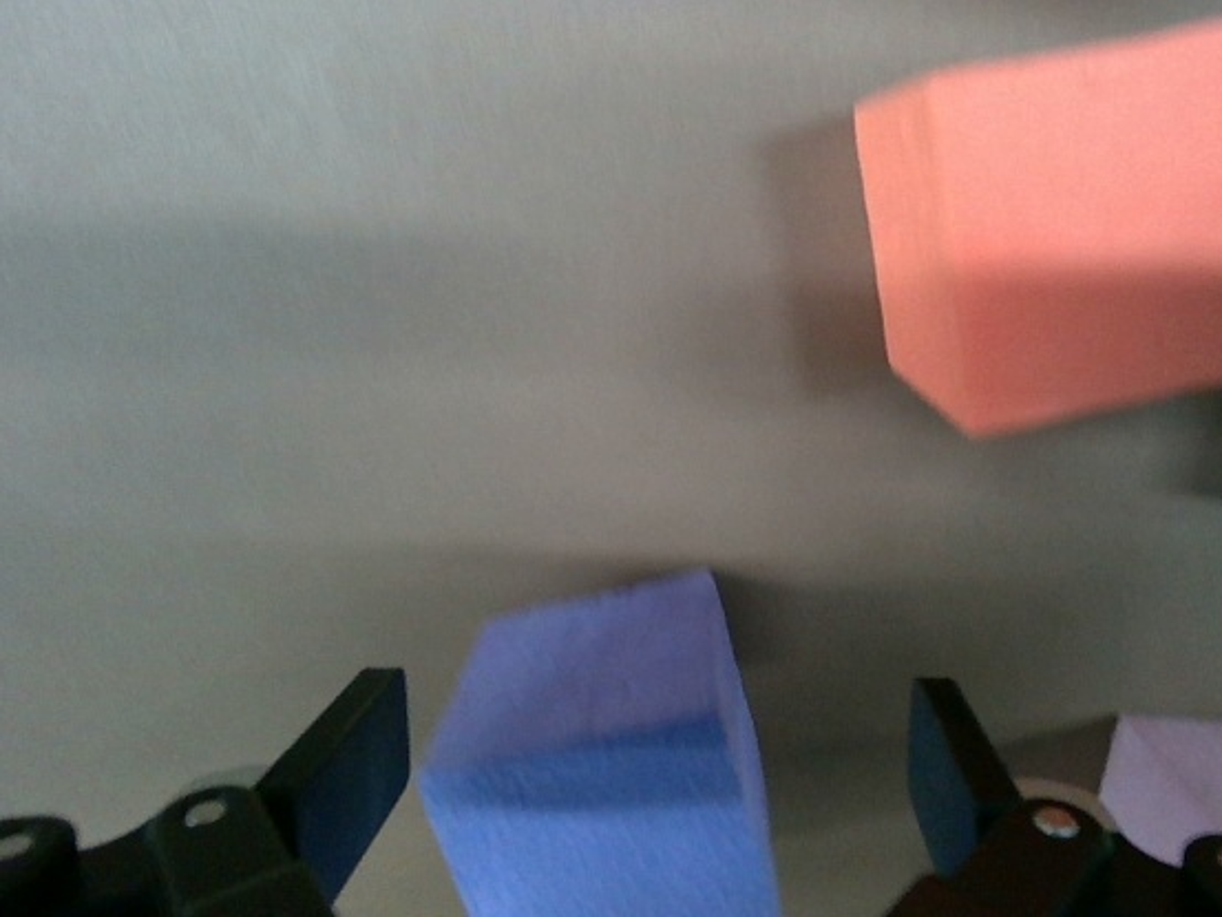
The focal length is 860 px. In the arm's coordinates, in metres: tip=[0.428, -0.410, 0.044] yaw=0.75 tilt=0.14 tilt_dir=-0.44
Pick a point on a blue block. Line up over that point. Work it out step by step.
Blue block: at (602, 750)
Spot straight below the gripper: (660, 719)
Error right in the image ≈ -0.011 m
Error up in the image ≈ -0.003 m
Image right, in the arm's axes = (cos(yaw), sin(yaw)) = (cos(0.75), sin(0.75)) = (0.732, 0.682)
Image up, in the arm's axes = (-sin(yaw), cos(yaw)) = (-0.682, 0.732)
Move = error right · image right + error up · image up = -0.011 · (0.732, 0.682) + (-0.003) · (-0.682, 0.732) = (-0.006, -0.010) m
New position = tip + move = (0.428, -0.410) + (-0.006, -0.010) = (0.422, -0.420) m
Length of the move = √((-0.006)² + (-0.010)²) = 0.012 m
Already lined up (within 0.02 m)? 0.012 < 0.02, so yes
